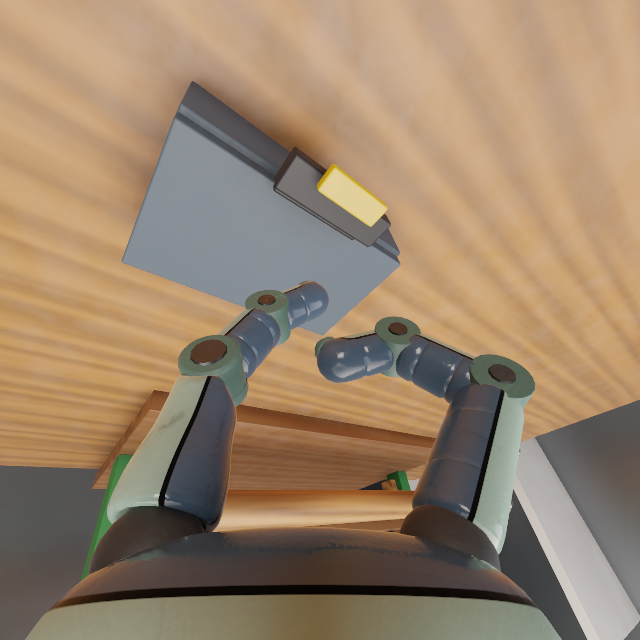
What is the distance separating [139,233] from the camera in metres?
0.236

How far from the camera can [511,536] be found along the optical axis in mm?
1863

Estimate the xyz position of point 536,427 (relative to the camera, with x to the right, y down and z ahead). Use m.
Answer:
(0.805, 0.400, 1.121)

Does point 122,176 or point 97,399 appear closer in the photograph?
point 122,176

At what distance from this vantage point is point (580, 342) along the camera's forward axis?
25.45 inches

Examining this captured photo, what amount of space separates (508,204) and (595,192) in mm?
107

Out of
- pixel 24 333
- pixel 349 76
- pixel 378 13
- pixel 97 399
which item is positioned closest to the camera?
pixel 378 13

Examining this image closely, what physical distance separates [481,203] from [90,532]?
6.464 ft

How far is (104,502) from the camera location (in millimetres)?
615

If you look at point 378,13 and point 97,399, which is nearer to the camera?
point 378,13

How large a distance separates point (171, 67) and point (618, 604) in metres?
2.329

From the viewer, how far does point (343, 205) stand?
0.201 metres

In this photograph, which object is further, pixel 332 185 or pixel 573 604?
pixel 573 604

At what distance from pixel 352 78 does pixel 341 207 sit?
0.383ft

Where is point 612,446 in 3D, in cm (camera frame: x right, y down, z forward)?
(159.5, 69.0, 164.4)

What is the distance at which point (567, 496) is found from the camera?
169.7 cm

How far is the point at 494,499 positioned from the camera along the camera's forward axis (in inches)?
1.62

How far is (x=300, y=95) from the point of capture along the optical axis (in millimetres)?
245

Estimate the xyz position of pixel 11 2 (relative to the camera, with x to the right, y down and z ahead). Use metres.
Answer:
(-0.192, -0.198, 0.187)

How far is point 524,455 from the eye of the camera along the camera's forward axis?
5.437 feet

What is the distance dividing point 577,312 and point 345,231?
560 mm

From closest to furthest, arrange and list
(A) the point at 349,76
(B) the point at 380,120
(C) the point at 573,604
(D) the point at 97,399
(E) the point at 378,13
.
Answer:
(E) the point at 378,13
(A) the point at 349,76
(B) the point at 380,120
(D) the point at 97,399
(C) the point at 573,604

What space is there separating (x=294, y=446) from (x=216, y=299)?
52.2 cm
